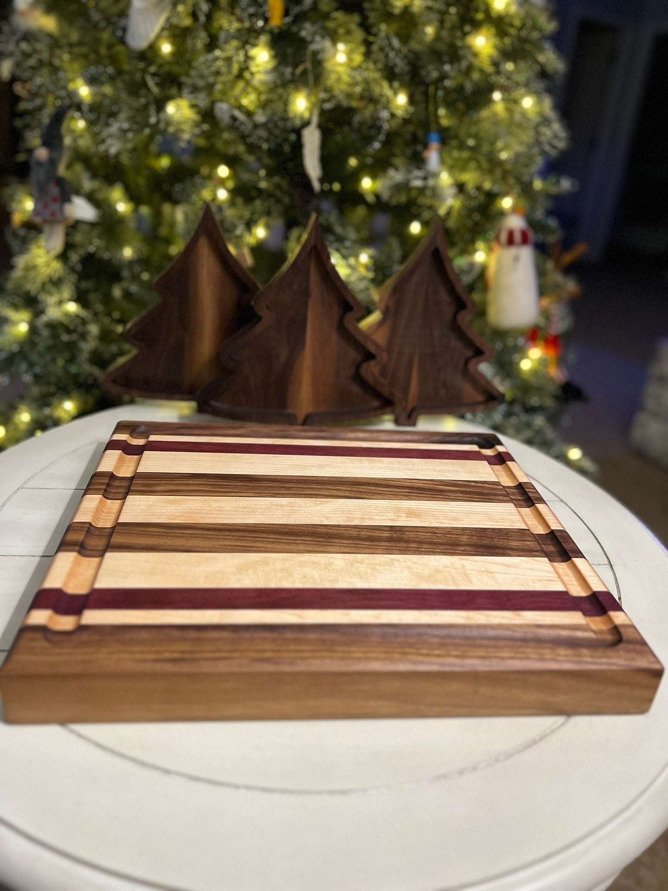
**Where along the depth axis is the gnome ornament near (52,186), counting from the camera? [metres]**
Depth: 1.21 m.

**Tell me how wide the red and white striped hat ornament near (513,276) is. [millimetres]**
Maybe 69 mm.

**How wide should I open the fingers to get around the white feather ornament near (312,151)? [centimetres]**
Around 2 cm across.

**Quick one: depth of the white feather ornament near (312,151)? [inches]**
Roughly 46 in.

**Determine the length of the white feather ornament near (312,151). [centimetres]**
About 10 cm, I think.

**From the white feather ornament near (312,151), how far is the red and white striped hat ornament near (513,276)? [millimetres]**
I get 344 mm.

